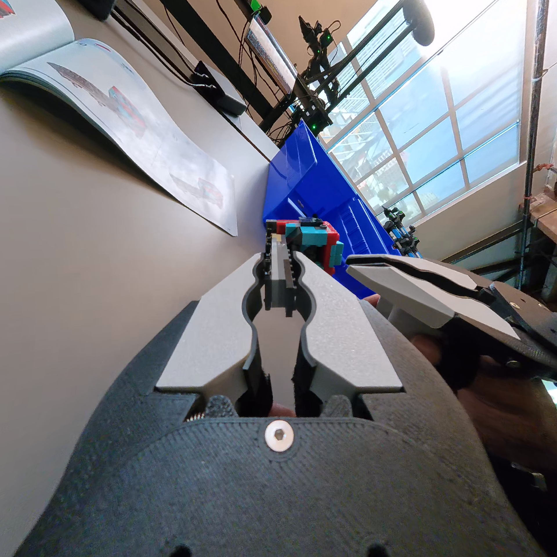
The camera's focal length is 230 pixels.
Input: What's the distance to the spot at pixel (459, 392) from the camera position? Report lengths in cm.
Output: 17.1 centimeters
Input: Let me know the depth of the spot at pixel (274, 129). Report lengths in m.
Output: 2.407 meters
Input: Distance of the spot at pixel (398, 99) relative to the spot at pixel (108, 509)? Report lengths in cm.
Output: 356.1 centimeters
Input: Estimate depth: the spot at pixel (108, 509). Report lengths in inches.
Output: 1.6 inches
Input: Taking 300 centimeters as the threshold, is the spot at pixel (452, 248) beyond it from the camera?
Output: Yes
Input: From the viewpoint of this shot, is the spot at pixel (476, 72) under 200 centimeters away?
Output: No
